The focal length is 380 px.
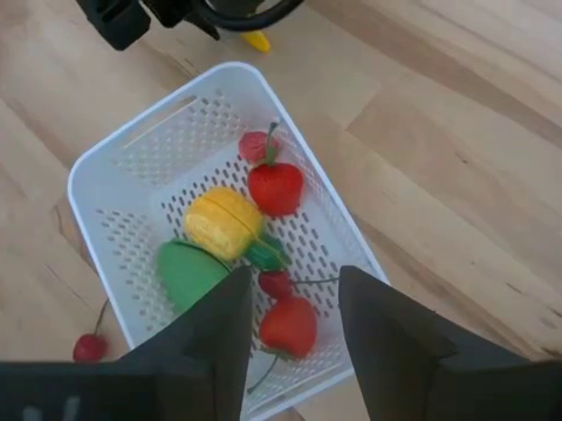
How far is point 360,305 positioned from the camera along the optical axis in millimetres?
88

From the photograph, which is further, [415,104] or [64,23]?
[64,23]

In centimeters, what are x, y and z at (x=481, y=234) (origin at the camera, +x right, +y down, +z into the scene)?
(14.4, 1.7, 27.7)

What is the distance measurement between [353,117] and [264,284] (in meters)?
0.150

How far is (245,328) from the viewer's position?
8.4 cm

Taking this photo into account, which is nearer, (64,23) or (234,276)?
(234,276)

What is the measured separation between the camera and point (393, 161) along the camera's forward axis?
11.61 inches

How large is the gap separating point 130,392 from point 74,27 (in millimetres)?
441

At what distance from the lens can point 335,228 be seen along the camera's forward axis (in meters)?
0.295

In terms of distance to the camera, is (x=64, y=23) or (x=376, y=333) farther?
(x=64, y=23)

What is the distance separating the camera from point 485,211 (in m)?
0.279

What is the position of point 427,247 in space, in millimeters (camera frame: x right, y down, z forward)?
(108, 27, 282)

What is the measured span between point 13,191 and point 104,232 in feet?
0.584

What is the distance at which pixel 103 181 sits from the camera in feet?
0.881

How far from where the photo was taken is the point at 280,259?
29.1cm

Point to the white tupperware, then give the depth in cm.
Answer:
(128, 152), 26.7 cm

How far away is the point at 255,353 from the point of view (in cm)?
29.4

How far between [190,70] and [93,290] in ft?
0.708
